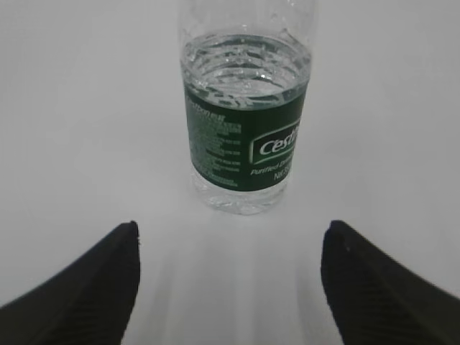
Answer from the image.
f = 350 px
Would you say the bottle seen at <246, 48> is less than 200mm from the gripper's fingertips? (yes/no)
Yes
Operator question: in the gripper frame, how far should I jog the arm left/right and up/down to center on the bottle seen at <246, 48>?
Right by 9mm and up by 55mm
